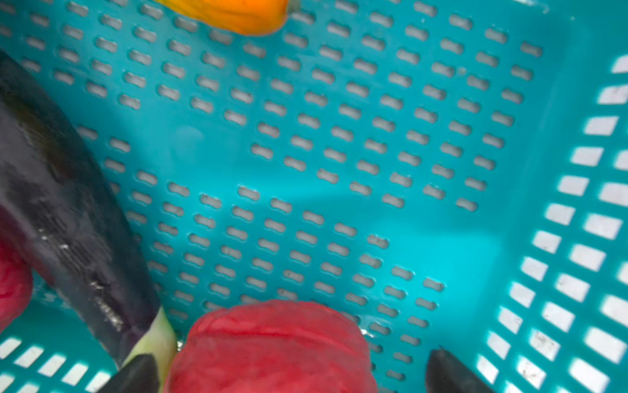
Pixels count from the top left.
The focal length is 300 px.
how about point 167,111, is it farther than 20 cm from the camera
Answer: no
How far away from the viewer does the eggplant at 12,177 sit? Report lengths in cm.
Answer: 8.8 cm or so.
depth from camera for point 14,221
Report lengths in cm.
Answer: It's roughly 9.1 cm from the lens.
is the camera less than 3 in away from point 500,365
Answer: no
